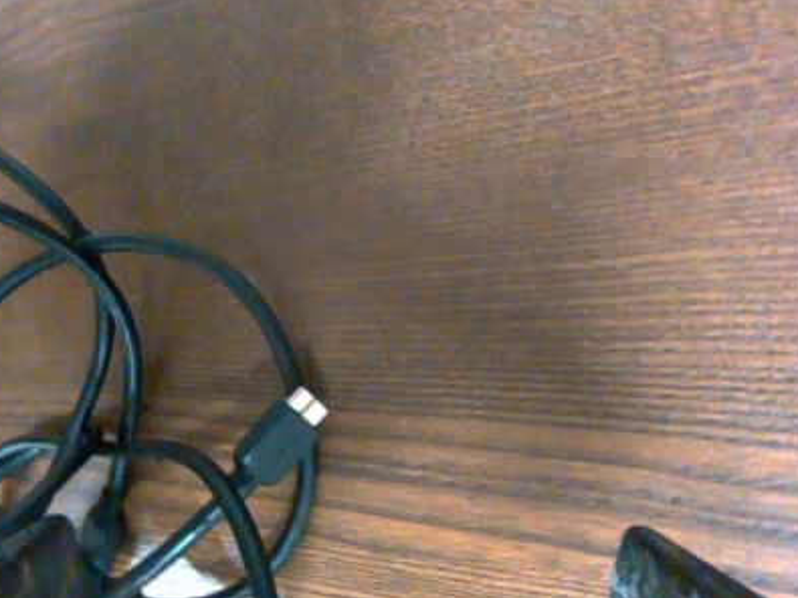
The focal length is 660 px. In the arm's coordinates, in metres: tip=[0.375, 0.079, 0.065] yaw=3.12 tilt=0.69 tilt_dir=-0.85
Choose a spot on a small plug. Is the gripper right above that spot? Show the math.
Small plug: pixel (279, 439)
Going straight down, the gripper lands at: (501, 485)
Offset right in the image ≈ -0.057 m
Offset up in the image ≈ 0.009 m
Image right, in the arm's axes = (cos(yaw), sin(yaw)) = (cos(3.12), sin(3.12)) = (-1.000, 0.022)
Image up, in the arm's axes = (-sin(yaw), cos(yaw)) = (-0.022, -1.000)
Move = offset right * image right + offset up * image up = -0.057 * (-1.000, 0.022) + 0.009 * (-0.022, -1.000) = (0.057, -0.010) m
Target = tip + move = (0.375, 0.079) + (0.057, -0.010) = (0.432, 0.069) m
Length of the move = sqrt(0.057^2 + (-0.010)^2) = 0.058 m
Lined up (within 0.02 m)? 0.058 >= 0.02, so no
